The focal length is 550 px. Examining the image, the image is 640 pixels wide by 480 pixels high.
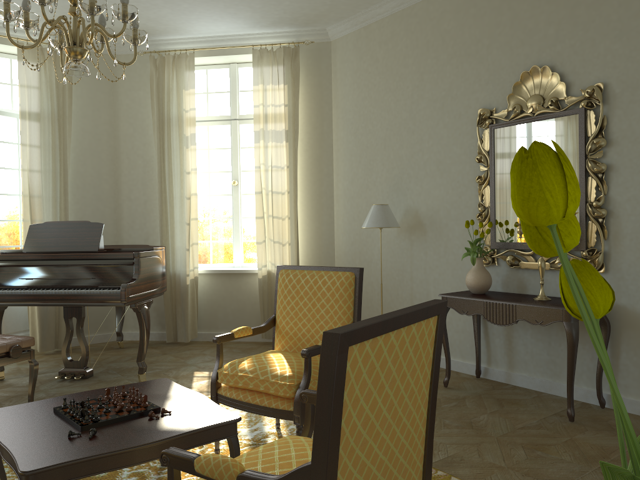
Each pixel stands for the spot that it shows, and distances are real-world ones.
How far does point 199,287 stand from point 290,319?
3.38 metres

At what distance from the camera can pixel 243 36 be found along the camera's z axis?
646 cm

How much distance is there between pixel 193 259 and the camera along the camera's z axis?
256 inches

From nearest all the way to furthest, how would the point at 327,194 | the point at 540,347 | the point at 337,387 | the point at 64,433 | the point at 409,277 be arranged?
the point at 337,387
the point at 64,433
the point at 540,347
the point at 409,277
the point at 327,194

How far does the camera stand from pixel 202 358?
5.77 m

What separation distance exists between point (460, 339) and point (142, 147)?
171 inches

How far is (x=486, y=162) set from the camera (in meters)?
4.71

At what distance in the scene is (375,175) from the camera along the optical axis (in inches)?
232

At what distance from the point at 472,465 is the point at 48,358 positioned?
4.68 meters

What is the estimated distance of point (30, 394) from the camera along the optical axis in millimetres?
4141

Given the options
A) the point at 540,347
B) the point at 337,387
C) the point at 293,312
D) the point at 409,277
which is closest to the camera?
the point at 337,387

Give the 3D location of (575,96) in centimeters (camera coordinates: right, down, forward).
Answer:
(191, -107, 414)

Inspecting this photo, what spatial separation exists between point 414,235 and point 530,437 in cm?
240

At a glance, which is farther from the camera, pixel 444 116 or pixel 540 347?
pixel 444 116

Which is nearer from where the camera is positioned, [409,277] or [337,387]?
[337,387]

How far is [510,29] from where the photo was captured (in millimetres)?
4559

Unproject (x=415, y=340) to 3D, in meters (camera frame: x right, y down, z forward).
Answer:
(0.28, 0.30, 1.66)

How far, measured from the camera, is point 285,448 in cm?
189

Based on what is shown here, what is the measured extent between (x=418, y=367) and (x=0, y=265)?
14.6 feet

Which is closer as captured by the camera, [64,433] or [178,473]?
[178,473]

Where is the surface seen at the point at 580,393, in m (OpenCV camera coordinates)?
(1.95, 1.15, 4.15)

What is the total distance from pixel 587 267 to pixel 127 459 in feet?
7.01

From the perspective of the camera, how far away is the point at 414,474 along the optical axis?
1.76 m
